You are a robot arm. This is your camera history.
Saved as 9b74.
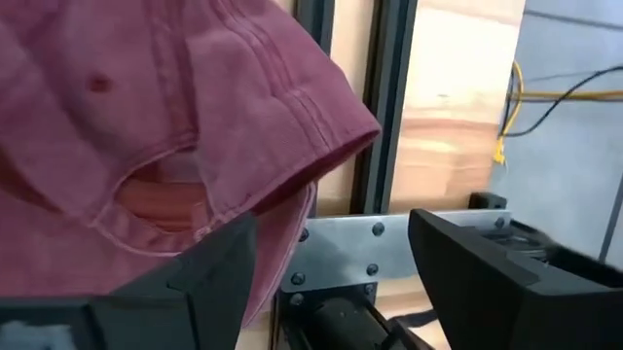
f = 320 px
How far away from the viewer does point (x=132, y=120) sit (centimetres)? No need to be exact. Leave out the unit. 16
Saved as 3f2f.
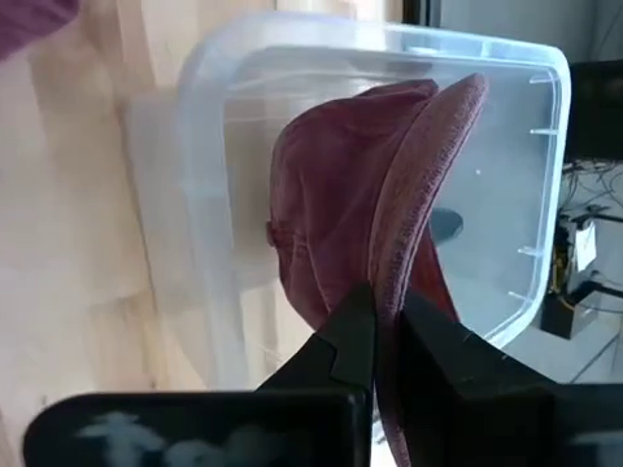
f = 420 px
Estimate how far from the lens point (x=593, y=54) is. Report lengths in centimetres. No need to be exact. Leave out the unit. 252
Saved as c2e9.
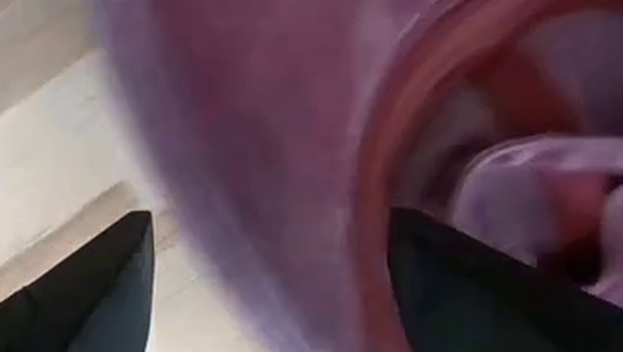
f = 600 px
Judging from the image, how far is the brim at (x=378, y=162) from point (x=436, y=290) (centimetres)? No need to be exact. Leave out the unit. 7
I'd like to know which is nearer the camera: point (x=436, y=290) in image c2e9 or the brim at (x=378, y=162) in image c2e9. point (x=436, y=290) in image c2e9
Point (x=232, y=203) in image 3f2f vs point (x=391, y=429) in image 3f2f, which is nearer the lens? point (x=391, y=429) in image 3f2f
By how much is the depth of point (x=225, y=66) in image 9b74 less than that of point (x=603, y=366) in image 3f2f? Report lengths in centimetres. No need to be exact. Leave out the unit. 377
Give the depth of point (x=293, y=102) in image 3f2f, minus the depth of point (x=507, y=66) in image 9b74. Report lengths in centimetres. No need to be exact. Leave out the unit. 5
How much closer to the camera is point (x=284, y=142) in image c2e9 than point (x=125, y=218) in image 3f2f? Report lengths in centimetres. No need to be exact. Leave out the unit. 11
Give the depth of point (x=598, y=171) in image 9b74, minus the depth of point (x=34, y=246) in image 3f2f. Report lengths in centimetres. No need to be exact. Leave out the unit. 121
